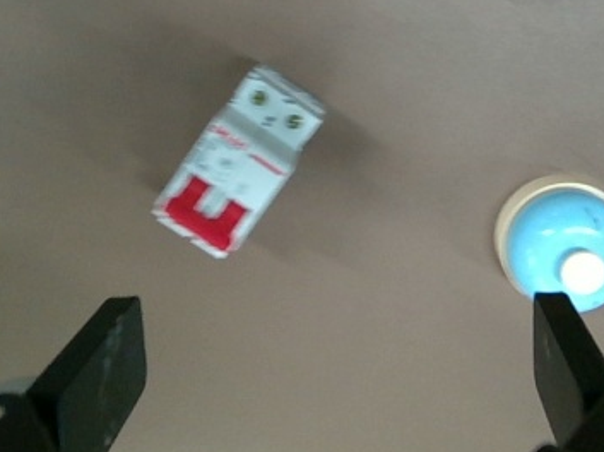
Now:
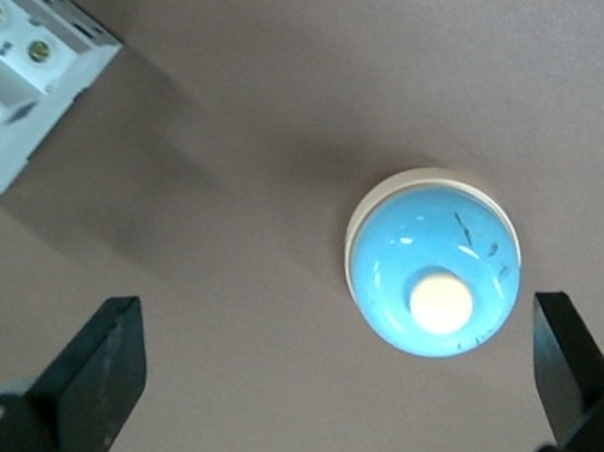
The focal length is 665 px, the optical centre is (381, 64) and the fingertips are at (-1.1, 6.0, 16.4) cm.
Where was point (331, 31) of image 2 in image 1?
[476, 81]
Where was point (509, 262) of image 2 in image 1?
out of view
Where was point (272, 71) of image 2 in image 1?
[435, 114]
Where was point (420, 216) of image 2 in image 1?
[557, 212]
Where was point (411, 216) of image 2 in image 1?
[551, 213]
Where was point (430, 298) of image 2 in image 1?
[575, 270]
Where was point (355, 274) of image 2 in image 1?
[511, 258]
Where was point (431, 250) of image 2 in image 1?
[571, 236]
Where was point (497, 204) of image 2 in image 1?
out of view
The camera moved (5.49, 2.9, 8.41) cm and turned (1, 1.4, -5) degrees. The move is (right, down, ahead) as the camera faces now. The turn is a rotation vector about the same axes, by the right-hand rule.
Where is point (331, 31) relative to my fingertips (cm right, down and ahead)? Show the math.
Match in image 1: (476, 81)
Lens distortion: small
With the camera's turn undone = (476, 81) rotated by (-1, -1.4, 5) degrees = (457, 100)
Shift in x = 457 - 331 = 126 px
Pixels from centre = 457 - 381 = 76 px
Depth = (focal length * move right - pixels from centre * move ahead) / shift = (665 * 5.49 - 76 * 8.41) / 126 = (3650.85 - 639.16) / 126 = 3011.69 / 126 = 23.9 cm
Right of the camera = (x - centre x) * depth / focal length = (331 - 381) * 23.9 / 665 = -1.8 cm
Down from the camera = (y - centre y) * depth / focal length = (31 - 64) * 23.9 / 665 = -1.2 cm
Offset = (right, down, depth) - fingertips = (-1.8, -1.2, 23.9) - (-1.1, 6.0, 16.4) = (-0.7, -7.2, 7.5) cm
Is that point where the fingertips would close? no
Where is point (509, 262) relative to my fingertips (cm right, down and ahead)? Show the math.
Match in image 1: out of view, so can't triangulate
Estimated depth: about 22.2 cm
Right of the camera = (x - centre x) * depth / focal length = (509 - 381) * 22.2 / 665 = 4.3 cm
Down from the camera = (y - centre y) * depth / focal length = (262 - 64) * 22.2 / 665 = 6.6 cm
Offset = (right, down, depth) - fingertips = (4.3, 6.6, 22.2) - (-1.1, 6.0, 16.4) = (5.4, 0.6, 5.8) cm
Is that point where the fingertips would close? no
